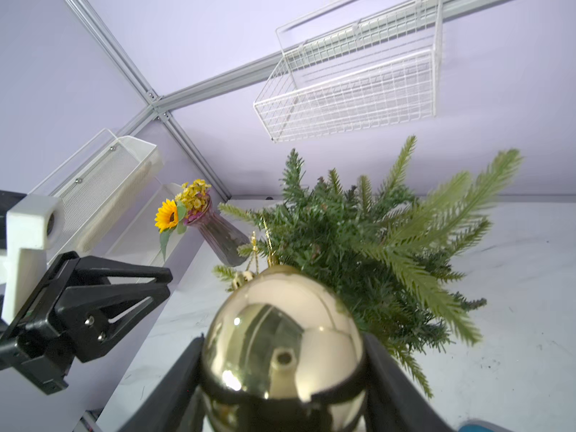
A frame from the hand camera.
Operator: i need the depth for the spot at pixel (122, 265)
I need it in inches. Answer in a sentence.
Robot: The range from the camera to the spot at pixel (122, 265) is 9.4 inches.
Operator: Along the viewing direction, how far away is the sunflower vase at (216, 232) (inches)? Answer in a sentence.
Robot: The estimated depth of the sunflower vase at (216, 232) from the camera is 26.3 inches.
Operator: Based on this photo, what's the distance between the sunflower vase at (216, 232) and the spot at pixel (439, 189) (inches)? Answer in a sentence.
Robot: The distance of the sunflower vase at (216, 232) from the spot at pixel (439, 189) is about 22.7 inches.
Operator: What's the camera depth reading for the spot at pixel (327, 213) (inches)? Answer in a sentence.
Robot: Relative to the camera, the spot at pixel (327, 213) sits at a depth of 8.5 inches.
